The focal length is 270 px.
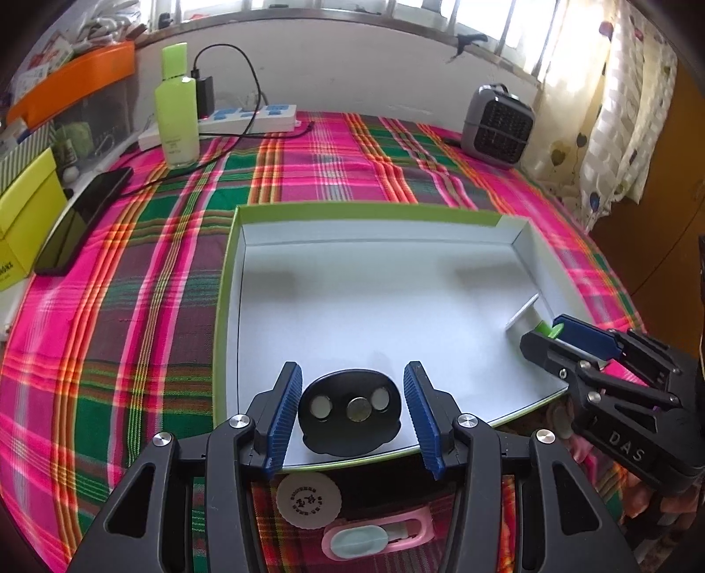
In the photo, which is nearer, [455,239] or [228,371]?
[228,371]

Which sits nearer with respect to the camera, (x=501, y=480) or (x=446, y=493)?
(x=501, y=480)

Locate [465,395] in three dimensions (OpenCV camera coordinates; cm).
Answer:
(6.4, 5.4, 13.9)

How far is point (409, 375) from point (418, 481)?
60mm

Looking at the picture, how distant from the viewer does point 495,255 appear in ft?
0.697

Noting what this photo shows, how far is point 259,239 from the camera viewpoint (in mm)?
178

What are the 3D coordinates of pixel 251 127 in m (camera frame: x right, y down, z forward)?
(-0.140, -0.240, 0.304)

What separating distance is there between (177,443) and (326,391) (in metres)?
0.063

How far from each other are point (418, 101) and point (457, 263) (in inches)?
19.36

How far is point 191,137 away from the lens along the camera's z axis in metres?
0.225

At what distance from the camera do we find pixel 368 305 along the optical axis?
0.543 ft

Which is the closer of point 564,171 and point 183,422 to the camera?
point 183,422

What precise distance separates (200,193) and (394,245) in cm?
18.6

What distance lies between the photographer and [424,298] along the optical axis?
0.174 metres

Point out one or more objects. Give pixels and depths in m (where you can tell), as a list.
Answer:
- green bottle (176,110): 0.189 m
- small grey fan (498,128): 0.319 m
- white round disc (308,500): 0.086 m
- yellow box (22,220)
- phone (83,220)
- charger (205,97): 0.266 m

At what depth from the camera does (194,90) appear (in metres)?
0.191

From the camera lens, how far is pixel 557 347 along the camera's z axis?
120 millimetres

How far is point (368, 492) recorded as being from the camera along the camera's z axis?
4.11 inches
